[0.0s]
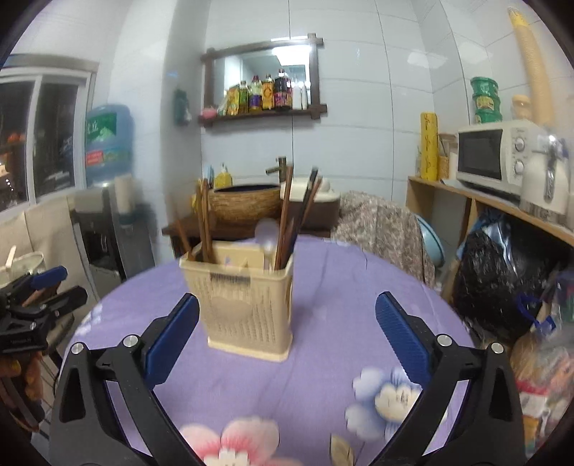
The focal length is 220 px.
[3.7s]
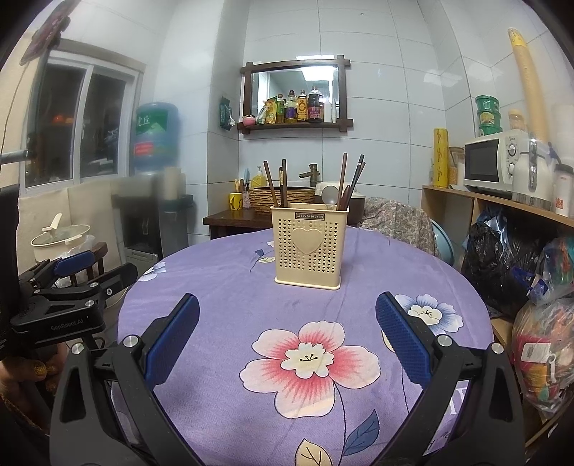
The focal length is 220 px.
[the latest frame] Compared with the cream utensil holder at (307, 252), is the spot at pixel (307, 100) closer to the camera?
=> no
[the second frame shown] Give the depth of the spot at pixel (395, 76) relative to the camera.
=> Depth: 110.4cm.
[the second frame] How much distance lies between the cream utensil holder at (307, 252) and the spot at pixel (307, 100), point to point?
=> Close to 118.4cm.
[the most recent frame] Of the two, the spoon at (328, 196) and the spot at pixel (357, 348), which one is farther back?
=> The spoon at (328, 196) is further.
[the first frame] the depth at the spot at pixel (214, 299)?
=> The depth is 26.3cm.
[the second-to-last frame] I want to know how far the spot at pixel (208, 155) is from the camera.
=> 127.9cm, roughly.
